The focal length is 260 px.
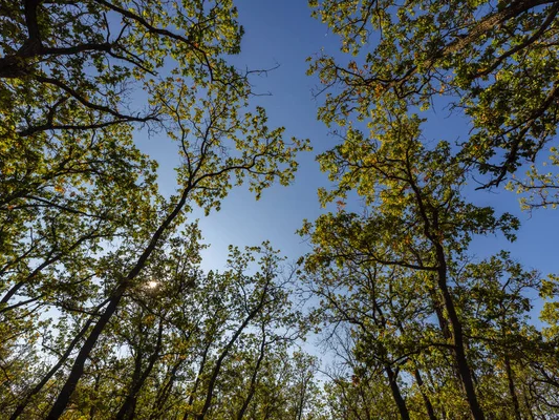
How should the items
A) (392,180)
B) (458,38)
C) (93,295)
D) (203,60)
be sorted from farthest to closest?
(93,295), (392,180), (203,60), (458,38)

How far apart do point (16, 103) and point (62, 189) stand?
22.1ft

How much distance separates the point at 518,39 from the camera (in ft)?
17.5

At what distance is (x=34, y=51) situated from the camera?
17.7 ft

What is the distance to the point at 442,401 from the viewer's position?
1482cm

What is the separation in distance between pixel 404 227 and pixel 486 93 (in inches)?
212

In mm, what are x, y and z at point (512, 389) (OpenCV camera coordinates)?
(12667, 9718, 13874)

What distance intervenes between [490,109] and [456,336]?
280 inches

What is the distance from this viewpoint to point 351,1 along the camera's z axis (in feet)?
26.1

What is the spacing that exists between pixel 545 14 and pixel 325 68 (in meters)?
5.07

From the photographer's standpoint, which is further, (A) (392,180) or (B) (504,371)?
(B) (504,371)

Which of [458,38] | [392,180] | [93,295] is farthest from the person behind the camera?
[93,295]

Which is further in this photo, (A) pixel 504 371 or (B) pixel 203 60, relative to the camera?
(A) pixel 504 371

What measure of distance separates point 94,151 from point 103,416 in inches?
446

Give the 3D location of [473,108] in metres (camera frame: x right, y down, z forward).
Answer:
(4.50, -2.35, 5.91)

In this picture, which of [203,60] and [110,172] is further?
[110,172]

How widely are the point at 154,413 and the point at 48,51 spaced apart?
14073mm

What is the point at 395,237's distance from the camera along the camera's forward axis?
1043 centimetres

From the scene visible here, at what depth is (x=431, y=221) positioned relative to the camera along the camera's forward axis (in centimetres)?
1030

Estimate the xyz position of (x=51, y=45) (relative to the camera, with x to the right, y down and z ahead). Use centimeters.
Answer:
(-482, -348, 544)

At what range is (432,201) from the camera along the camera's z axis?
10740mm

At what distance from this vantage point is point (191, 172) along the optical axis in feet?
45.1

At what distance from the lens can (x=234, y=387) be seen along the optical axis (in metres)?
18.8
